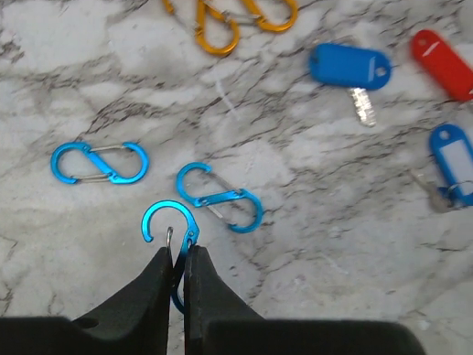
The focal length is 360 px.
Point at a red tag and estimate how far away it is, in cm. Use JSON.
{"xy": [435, 55], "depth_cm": 19.8}
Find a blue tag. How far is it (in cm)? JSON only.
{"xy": [338, 64], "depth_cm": 19.5}
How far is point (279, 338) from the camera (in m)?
0.032
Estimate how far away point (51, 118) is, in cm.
19.6
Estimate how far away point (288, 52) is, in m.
0.201
